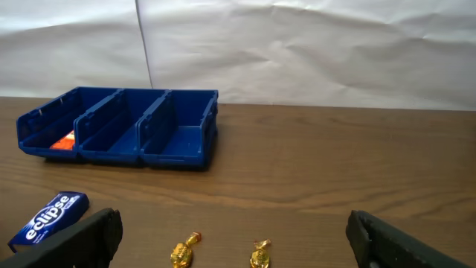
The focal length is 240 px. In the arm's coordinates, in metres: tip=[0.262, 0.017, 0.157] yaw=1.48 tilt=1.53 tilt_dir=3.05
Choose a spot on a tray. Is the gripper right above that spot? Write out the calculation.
Tray: pixel (118, 127)
Spot straight below the gripper: below the image
Gap right in the image ≈ -0.228 m
Gap up in the image ≈ 0.322 m
Image right, in the arm's axes = (cos(yaw), sin(yaw)) = (cos(1.48), sin(1.48)) = (0.091, 0.996)
Image up, in the arm's axes = (-sin(yaw), cos(yaw)) = (-0.996, 0.091)
Move = gap right · image right + gap up · image up = -0.228 · (0.091, 0.996) + 0.322 · (-0.996, 0.091) = (-0.341, -0.198) m
New position = tip + move = (0.262, 0.017) + (-0.341, -0.198) = (-0.079, -0.181) m
Length of the move = √((-0.341)² + (-0.198)²) = 0.394 m
Lined up (within 0.02 m)? 0.394 ≥ 0.02, so no
